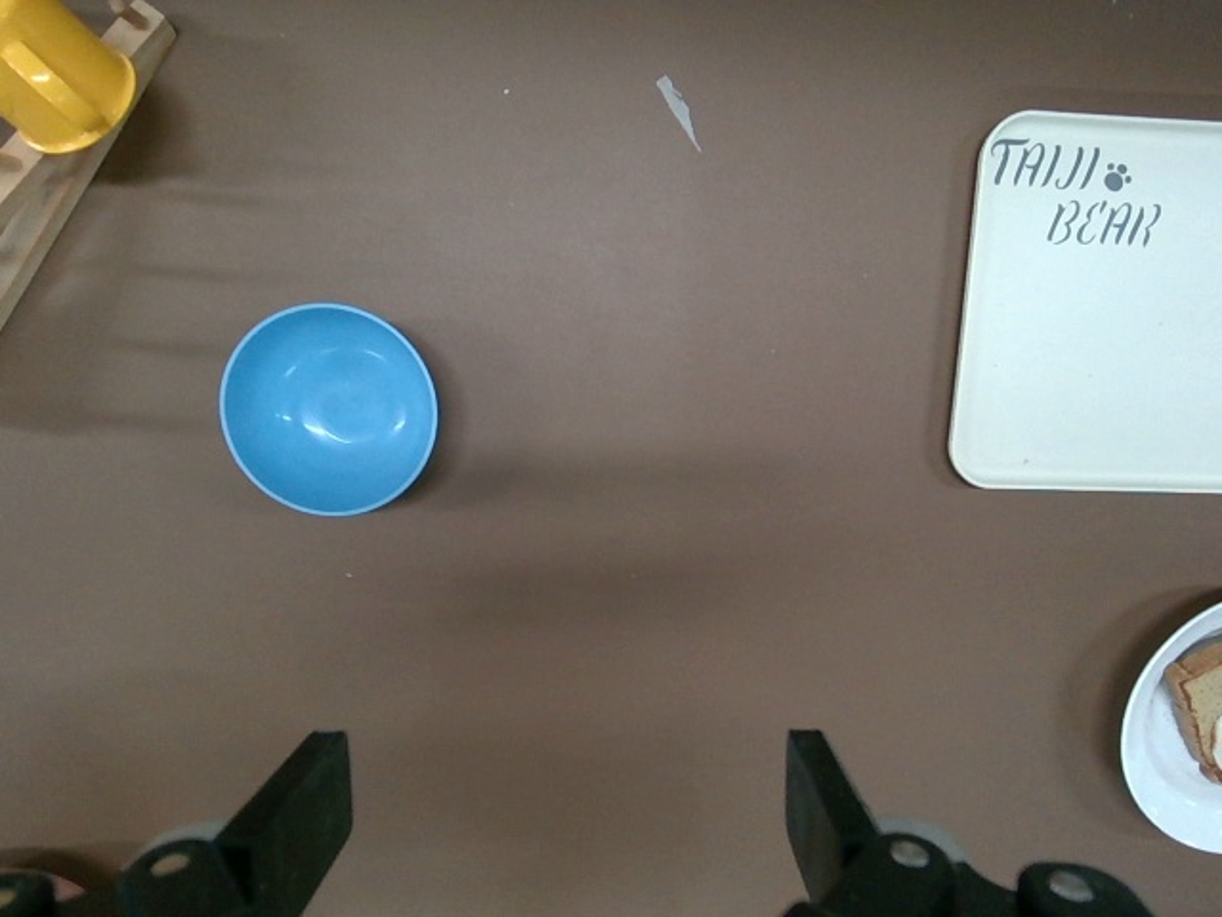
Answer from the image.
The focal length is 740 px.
[request] I want to know how far the blue bowl is from the camera. A rough figure will do. Spell it out.
[reply] fifty-one centimetres
[request] Would the blue bowl go between two walls 20 centimetres apart? (Y/N)
[reply] Y
